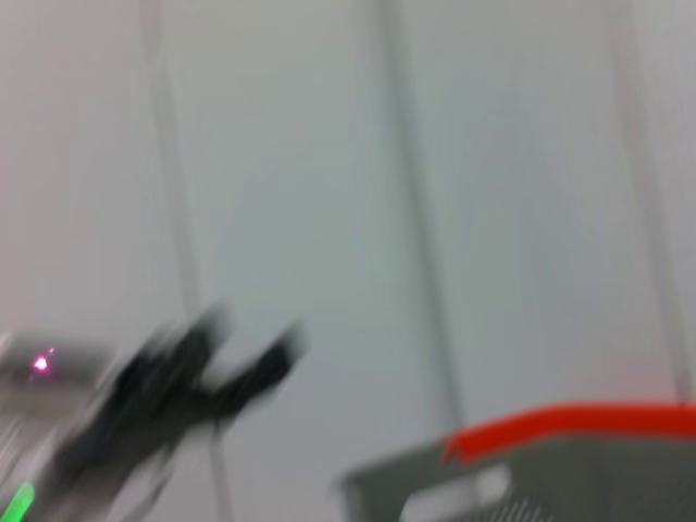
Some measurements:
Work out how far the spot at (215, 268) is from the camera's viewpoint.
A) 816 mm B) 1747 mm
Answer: A
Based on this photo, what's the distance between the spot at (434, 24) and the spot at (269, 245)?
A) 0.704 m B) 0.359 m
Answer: B
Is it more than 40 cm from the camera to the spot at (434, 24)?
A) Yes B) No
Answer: A
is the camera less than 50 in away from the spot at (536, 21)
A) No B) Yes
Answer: B
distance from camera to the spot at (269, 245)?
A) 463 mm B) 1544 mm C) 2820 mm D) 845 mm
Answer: D
